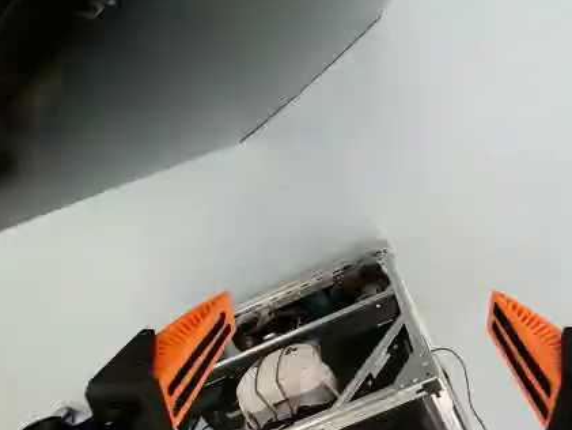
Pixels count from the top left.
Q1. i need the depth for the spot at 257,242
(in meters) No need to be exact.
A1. 0.97 meters.

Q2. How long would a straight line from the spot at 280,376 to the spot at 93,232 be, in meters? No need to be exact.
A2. 0.72 meters.

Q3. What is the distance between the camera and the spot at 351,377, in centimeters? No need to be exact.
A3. 60 centimeters.

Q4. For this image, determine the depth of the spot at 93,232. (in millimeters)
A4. 1031 millimeters.

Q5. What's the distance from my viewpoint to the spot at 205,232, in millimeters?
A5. 983 millimeters.

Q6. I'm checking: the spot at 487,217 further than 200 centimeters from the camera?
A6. No.

